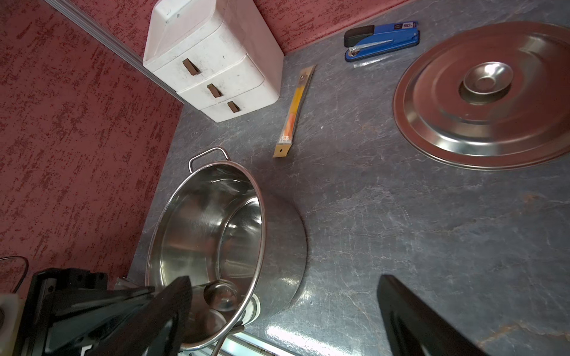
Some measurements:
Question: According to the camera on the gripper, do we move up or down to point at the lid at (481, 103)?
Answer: up

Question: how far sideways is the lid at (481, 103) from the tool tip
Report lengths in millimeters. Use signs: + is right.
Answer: 319

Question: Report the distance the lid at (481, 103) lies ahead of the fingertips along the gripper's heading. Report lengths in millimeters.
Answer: 274

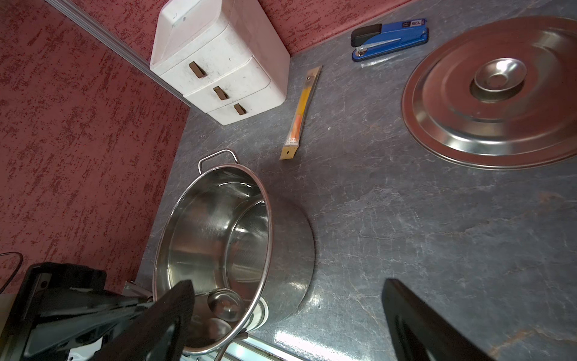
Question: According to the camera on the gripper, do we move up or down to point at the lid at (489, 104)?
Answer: up

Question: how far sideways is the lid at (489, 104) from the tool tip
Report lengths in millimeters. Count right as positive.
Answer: 318

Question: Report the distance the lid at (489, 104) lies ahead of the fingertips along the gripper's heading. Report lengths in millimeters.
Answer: 270

